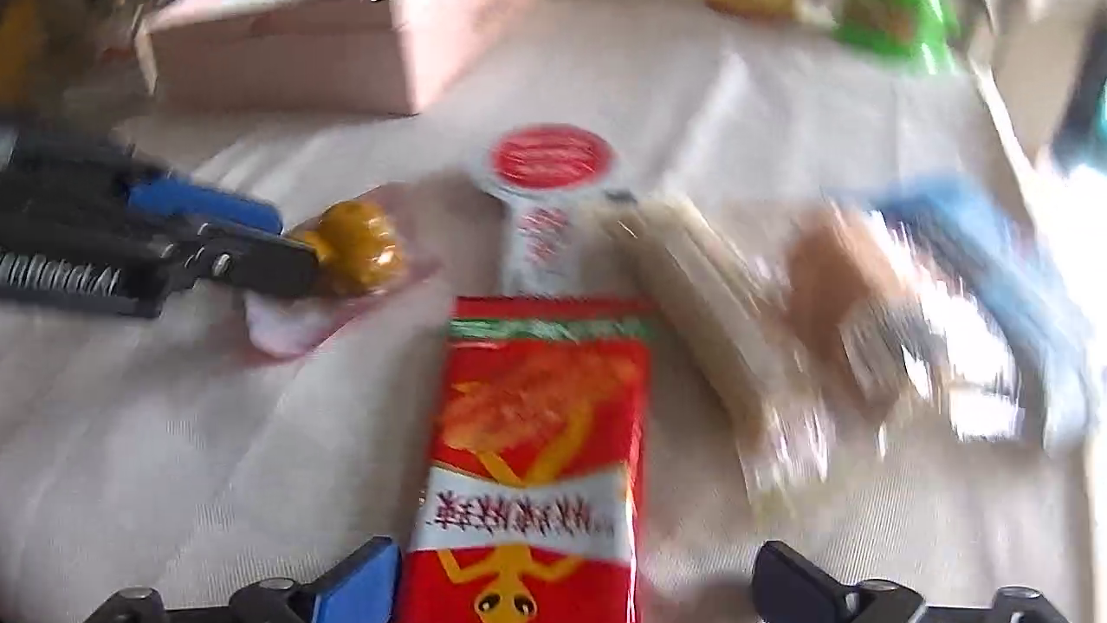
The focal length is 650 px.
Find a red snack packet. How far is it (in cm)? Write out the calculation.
Position in the image: (539, 505)
Endpoints: (415, 519), (639, 523)
Span in the image = √((639 - 415)² + (523 - 519)²) = 224 px
Actual span ≈ 5.3 cm
Distance from the camera = focal length × actual span / span in the image = 650 × 5.3 / 224 = 15.4 cm
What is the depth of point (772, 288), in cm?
19.3
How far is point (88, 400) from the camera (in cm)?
18.5
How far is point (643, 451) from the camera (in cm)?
16.8
